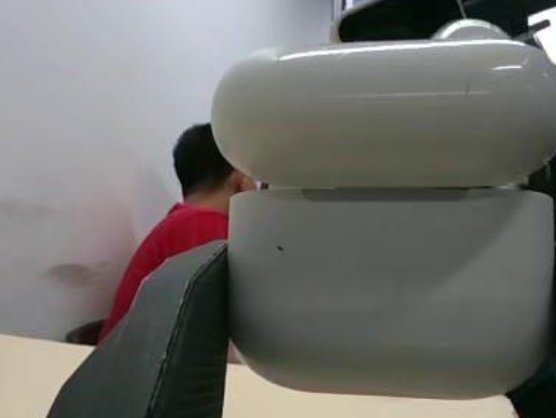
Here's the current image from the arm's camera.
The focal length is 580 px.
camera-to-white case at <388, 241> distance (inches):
3.4
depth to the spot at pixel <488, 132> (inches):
3.1
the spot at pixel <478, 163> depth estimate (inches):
3.2
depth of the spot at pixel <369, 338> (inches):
3.4
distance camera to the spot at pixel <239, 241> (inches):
3.7
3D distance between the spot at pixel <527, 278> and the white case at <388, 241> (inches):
0.8
